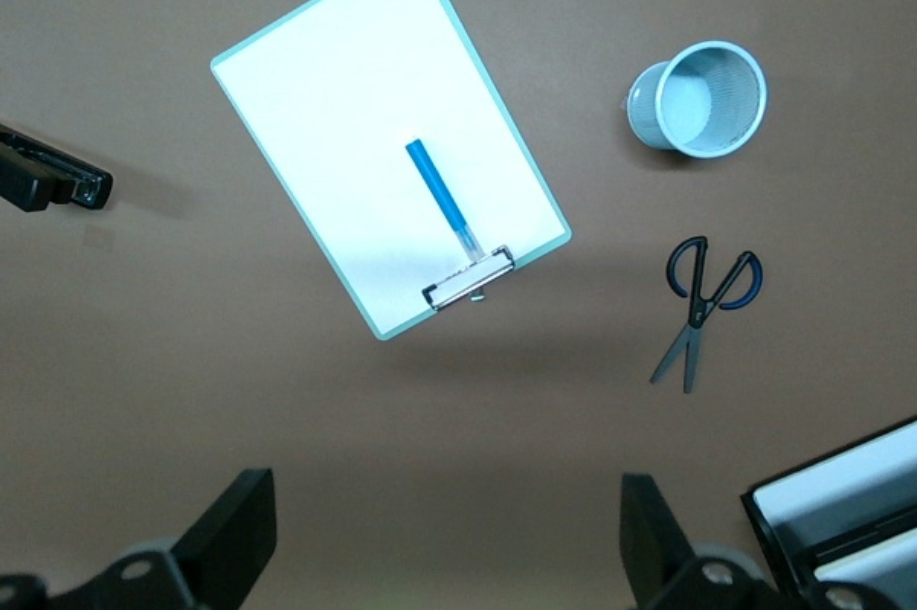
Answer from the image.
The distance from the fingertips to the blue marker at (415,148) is 42.5 centimeters.
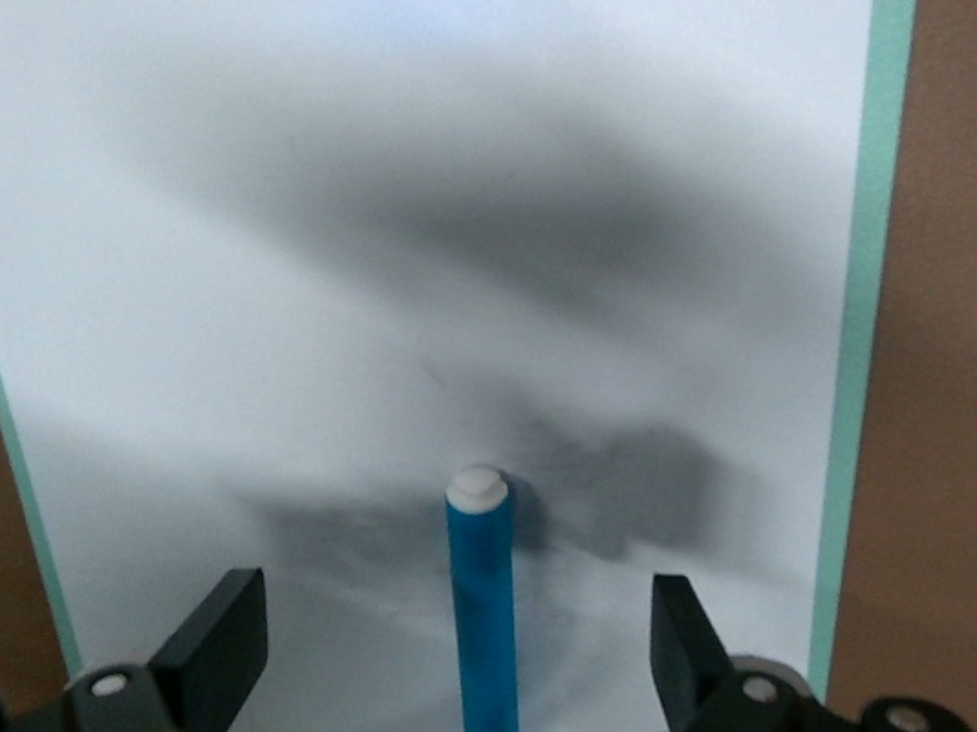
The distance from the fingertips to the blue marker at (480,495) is 2.4 centimeters.
